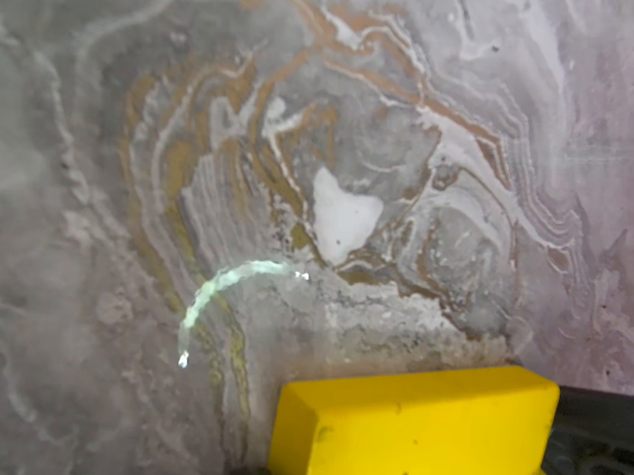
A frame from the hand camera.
In camera coordinates, pixel column 611, row 256 has a depth of 17.2cm.
Along the optical axis, pixel column 543, row 252 lies beyond pixel column 322, row 48 by 6.0cm.
The distance from the camera to pixel column 287, row 413 comes out to 9.0cm.
